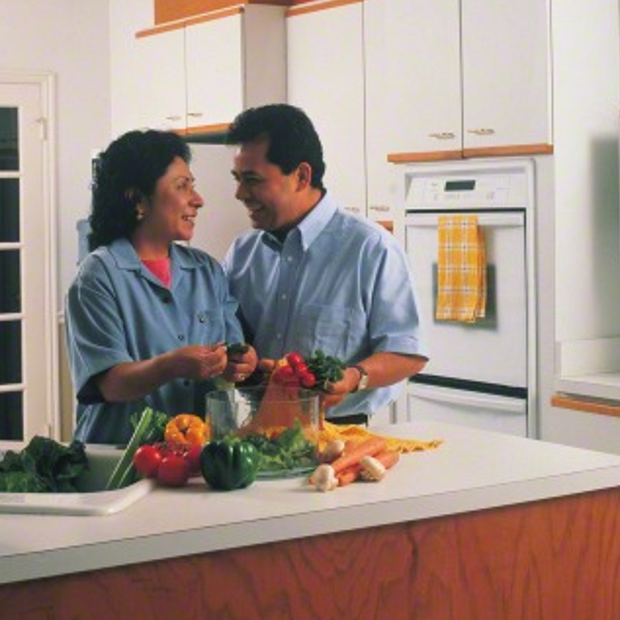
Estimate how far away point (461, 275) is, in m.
4.109
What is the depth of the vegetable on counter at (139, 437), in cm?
222.5
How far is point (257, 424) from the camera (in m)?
2.141
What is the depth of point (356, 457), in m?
2.122
